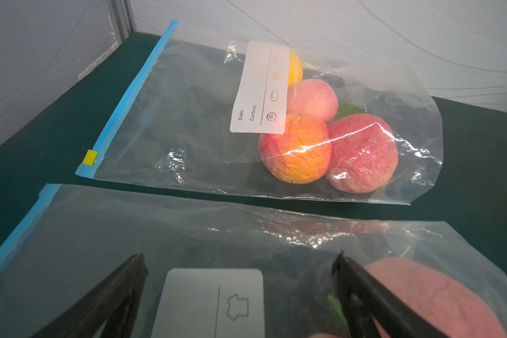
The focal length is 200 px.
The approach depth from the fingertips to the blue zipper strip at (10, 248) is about 3.3 cm.
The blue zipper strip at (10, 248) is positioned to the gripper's left.
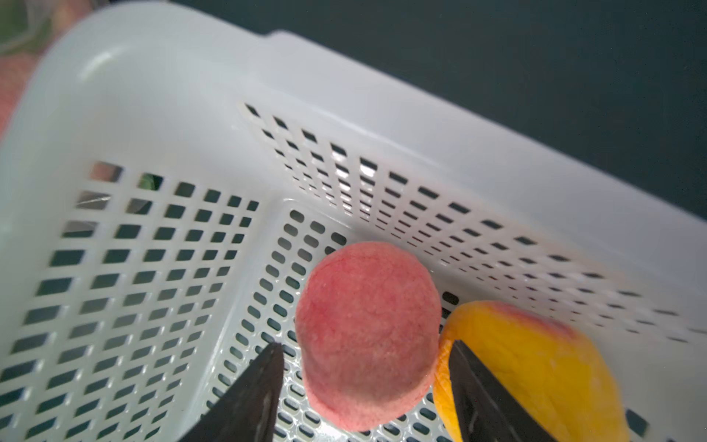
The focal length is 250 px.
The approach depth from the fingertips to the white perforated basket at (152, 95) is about 2.6 cm.
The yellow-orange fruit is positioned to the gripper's right.
